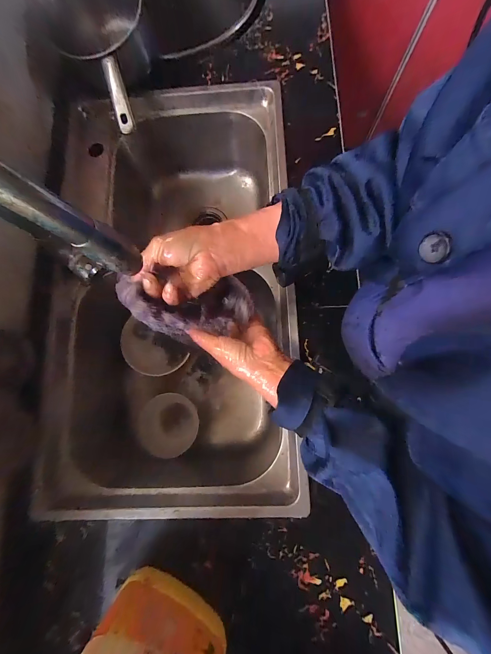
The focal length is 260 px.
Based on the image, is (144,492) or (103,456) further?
(103,456)

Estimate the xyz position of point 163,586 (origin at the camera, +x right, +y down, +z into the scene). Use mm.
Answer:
(-108, 340, 332)

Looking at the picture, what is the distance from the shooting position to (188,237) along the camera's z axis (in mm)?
287

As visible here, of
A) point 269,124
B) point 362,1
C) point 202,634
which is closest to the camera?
point 202,634

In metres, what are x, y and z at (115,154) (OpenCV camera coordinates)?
(-0.283, -0.376, 0.559)

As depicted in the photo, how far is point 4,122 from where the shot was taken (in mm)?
438

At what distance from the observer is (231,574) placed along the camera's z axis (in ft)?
1.285

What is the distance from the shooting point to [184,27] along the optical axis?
0.946 metres

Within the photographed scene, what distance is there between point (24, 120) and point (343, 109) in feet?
4.074

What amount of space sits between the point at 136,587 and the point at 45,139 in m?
0.745

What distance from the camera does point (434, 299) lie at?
7.45 inches

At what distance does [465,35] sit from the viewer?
0.909 meters

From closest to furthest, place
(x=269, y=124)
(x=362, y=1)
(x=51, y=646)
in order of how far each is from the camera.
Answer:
(x=51, y=646) < (x=269, y=124) < (x=362, y=1)

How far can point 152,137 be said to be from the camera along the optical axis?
1.937ft

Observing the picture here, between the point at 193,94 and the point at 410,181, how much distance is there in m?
0.530

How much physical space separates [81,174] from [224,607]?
0.788 metres

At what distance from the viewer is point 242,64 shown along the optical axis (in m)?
0.569

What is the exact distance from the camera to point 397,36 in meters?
0.913

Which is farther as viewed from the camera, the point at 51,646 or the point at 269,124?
the point at 269,124

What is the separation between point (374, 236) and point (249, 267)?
13.9cm

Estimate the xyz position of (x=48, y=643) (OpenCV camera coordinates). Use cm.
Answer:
(-28.7, 46.0, 36.9)

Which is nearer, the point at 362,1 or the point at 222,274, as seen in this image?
the point at 222,274

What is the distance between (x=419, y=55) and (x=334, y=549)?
1.563 metres
